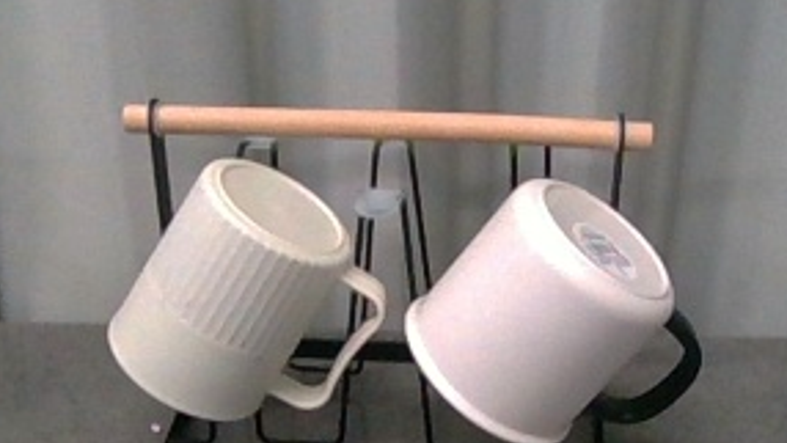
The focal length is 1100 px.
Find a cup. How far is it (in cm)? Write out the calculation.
Pixel: (249, 260)
Opposite edges: (188, 412), (319, 202)
Size in the image = sqrt((319 - 188)**2 + (412 - 202)**2) = 248 px
Real size ~ 11.4 cm
Distance from the camera = focal length * real size / size in the image = 1100 * 11.4 / 248 = 50.6 cm
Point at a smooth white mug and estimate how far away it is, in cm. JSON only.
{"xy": [559, 287], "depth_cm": 44.6}
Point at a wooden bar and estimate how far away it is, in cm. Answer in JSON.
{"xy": [249, 122], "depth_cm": 51.9}
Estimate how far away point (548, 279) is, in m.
0.45
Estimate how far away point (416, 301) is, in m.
0.51
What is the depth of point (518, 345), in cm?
46.0
